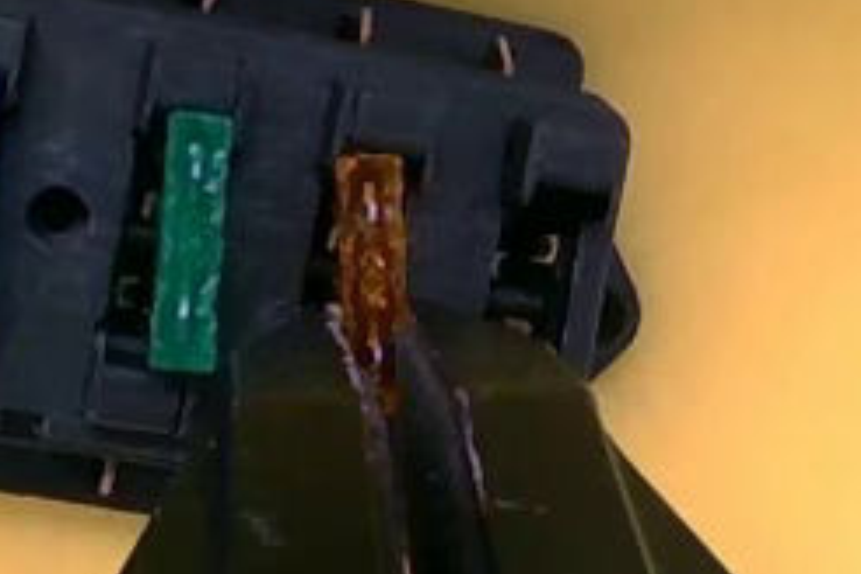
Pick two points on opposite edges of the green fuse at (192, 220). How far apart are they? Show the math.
True size ≈ 2.0 cm
Opposite edges: (181, 372), (201, 114)
Size in the image = √((201 - 181)² + (372 - 114)²) = 259 px
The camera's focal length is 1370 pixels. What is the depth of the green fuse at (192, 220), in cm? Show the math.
Depth = focal length · true size / size in the image = 1370 · 2.0 / 259 = 10.6 cm
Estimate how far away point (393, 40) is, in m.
0.123
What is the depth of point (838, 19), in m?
0.132
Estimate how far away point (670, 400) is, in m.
0.132
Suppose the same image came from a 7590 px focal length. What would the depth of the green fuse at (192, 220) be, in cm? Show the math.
Depth = focal length · true size / size in the image = 7590 · 2.0 / 259 = 58.6 cm
